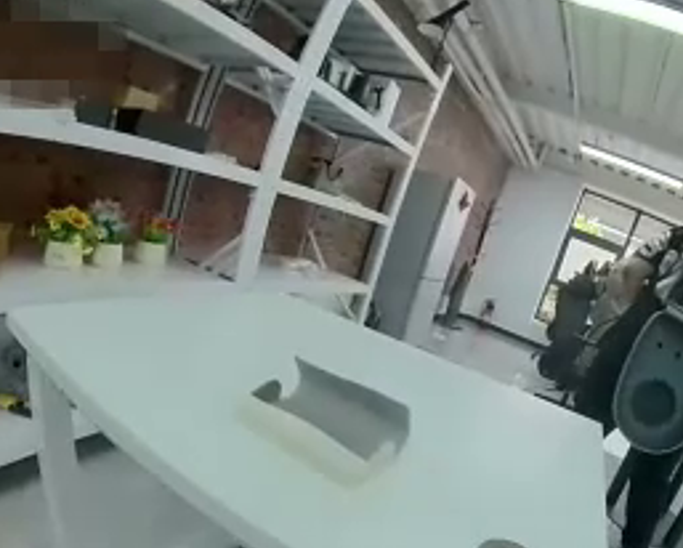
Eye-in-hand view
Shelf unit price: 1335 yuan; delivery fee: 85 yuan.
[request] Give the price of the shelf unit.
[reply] 1335 yuan
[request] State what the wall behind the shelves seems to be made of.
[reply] The wall seems to be made of brick.
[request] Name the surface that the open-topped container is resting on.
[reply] A white table
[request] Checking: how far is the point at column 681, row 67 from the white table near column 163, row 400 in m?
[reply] 3.53m
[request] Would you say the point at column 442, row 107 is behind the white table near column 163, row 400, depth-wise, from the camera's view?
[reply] yes
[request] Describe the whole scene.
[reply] A white table stands in an indoor room with an open-topped, pale container on it. Behind it are white metal shelves against a brick wall, holding small potted flowers and other items. On the right there is dark equipment in front of a window, and a tall grey cabinet stands further back.
